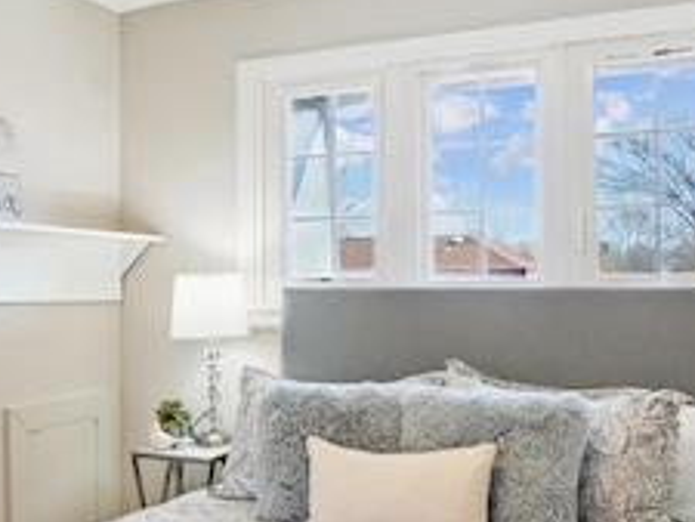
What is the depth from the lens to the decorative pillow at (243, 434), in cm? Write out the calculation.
Opposite edges: (260, 367), (231, 499)
Real size across the line of sight ≈ 39.9 cm
Size in pixels = sqrt((260 - 231)^2 + (499 - 367)^2) = 135 px
Focal length ≈ 960 px
Distance from the camera = focal length * real size / size in pixels = 960 * 39.9 / 135 = 283.7 cm
